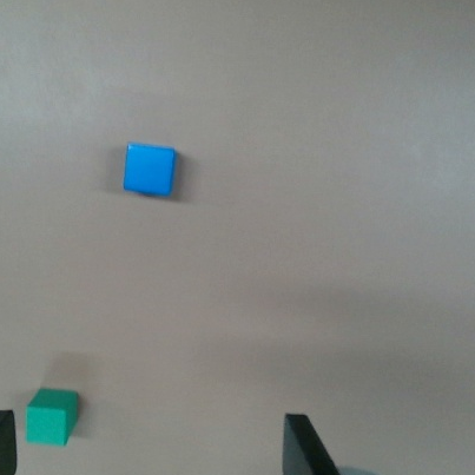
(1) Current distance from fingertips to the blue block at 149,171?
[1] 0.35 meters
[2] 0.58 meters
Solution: [1] 0.35 meters
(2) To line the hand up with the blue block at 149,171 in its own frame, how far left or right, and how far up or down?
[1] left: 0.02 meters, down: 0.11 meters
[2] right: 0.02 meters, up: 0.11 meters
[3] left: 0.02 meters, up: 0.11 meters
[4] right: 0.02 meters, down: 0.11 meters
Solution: [3] left: 0.02 meters, up: 0.11 meters
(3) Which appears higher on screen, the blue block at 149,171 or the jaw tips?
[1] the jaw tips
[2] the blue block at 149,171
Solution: [2] the blue block at 149,171
